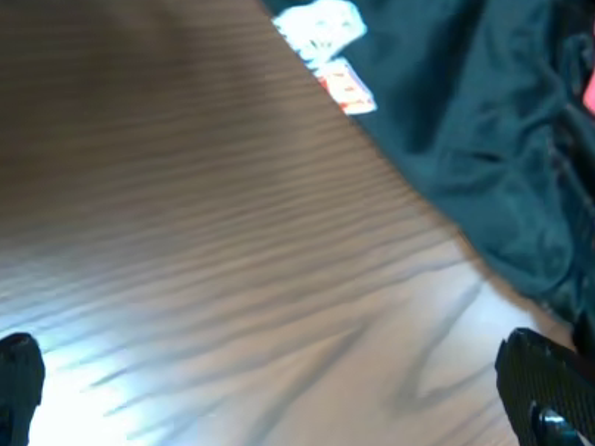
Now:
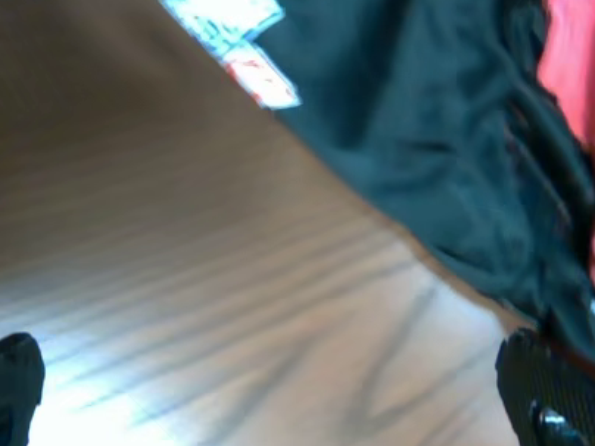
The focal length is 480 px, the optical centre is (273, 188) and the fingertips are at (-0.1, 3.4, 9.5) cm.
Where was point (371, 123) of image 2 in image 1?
[437, 131]
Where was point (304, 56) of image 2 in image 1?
[381, 69]
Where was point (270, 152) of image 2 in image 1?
[343, 151]
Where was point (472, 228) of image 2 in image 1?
[517, 233]
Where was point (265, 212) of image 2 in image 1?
[327, 205]
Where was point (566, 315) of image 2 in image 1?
out of view
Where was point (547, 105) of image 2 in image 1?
[591, 126]
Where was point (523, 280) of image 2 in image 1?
[562, 285]
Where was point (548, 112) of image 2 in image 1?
[592, 133]
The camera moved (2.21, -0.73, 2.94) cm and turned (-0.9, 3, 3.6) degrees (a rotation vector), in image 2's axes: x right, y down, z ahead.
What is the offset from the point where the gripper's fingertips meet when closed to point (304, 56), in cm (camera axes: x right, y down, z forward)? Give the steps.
Match in image 1: (381, 69)
Lens distortion: small
With the camera's turn undone = (381, 69) rotated by (0.9, -3, -3.6) degrees = (347, 56)
Parallax in x = 347 - 304 = 43 px
Pixels from centre = 347 - 273 = 74 px
Depth = (focal length * move right - pixels from centre * move ahead) / parallax = (480 * 2.21 - 74 * 2.94) / 43 = (1060.8 - 217.56) / 43 = 843.24 / 43 = 19.6 cm
Right of the camera = (x - centre x) * depth / focal length = (304 - 273) * 19.6 / 480 = 1.3 cm
Down from the camera = (y - centre y) * depth / focal length = (56 - 188) * 19.6 / 480 = -5.4 cm
From the fingertips = (right, down, depth) - fingertips = (1.3, -5.4, 19.6) - (-0.1, 3.4, 9.5) = (1.4, -8.8, 10.1) cm
If I closed now, would that point be between the fingertips? no
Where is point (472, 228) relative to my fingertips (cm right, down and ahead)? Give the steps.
Match in image 1: (517, 233)
Lens distortion: small
With the camera's turn undone = (517, 233) rotated by (0.9, -3, -3.6) degrees = (488, 210)
Parallax in y = 210 - 228 = -18 px
Pixels from centre = 210 - 188 = 22 px
Depth = (focal length * move down - pixels from centre * move ahead) / parallax = (480 * (-0.73) - 22 * 2.94) / (-18) = (-350.4 - 64.68) / (-18) = -415.08 / (-18) = 23.1 cm
Right of the camera = (x - centre x) * depth / focal length = (472 - 273) * 23.1 / 480 = 9.6 cm
Down from the camera = (y - centre y) * depth / focal length = (228 - 188) * 23.1 / 480 = 1.9 cm
From the fingertips = (right, down, depth) - fingertips = (9.6, 1.9, 23.1) - (-0.1, 3.4, 9.5) = (9.7, -1.5, 13.6) cm
If I closed now, would that point be between the fingertips? no
